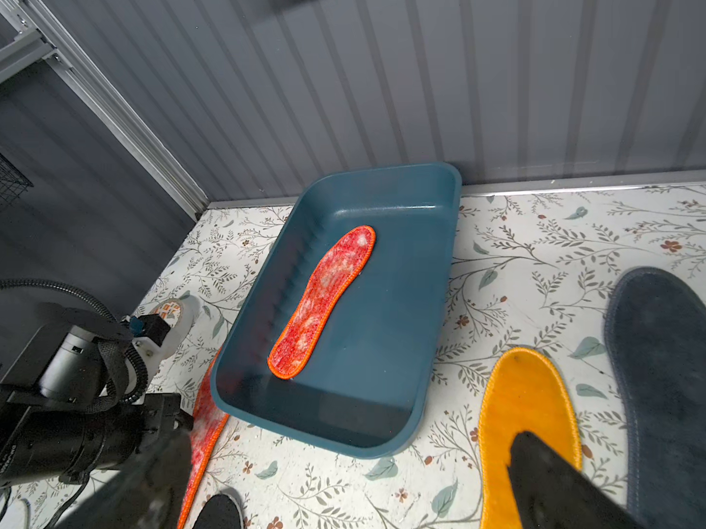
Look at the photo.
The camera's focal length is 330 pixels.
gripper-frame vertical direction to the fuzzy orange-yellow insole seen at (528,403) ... Down.
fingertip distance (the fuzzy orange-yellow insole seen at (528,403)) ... 27.4 centimeters.
